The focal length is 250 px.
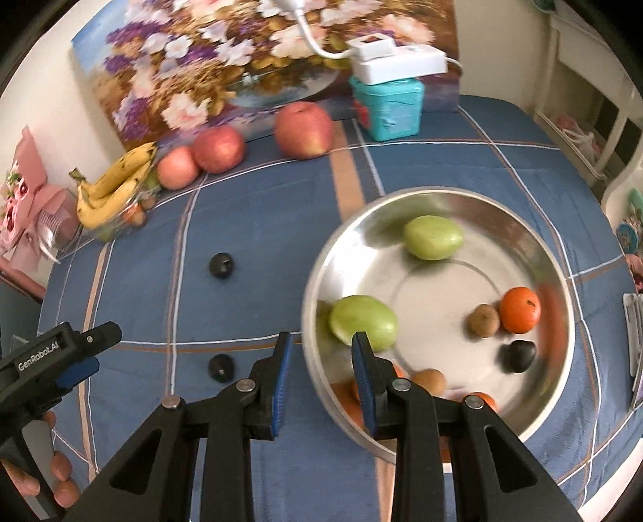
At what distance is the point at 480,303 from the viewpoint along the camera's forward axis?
17.9 cm

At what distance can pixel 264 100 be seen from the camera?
0.949ft

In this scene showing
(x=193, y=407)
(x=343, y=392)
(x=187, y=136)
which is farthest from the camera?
(x=187, y=136)

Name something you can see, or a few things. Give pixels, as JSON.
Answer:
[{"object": "bowl", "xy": [561, 289]}]

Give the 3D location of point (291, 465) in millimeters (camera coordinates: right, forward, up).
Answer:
(-23, 152, -151)

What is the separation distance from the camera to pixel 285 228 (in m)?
0.242

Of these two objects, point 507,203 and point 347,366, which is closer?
point 347,366

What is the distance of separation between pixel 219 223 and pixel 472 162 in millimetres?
319

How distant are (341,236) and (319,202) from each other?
2.76 inches

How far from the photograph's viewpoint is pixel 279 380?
8.1 centimetres

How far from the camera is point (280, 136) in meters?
0.260

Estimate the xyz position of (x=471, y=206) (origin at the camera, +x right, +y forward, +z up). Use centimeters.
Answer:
(14.0, 19.2, 6.4)

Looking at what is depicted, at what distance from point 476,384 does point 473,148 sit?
0.947 feet

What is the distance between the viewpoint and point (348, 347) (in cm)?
18.2

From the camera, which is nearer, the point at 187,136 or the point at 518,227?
the point at 518,227

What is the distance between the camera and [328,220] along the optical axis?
0.765ft

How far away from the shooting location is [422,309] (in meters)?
0.189

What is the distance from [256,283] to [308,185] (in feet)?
0.401
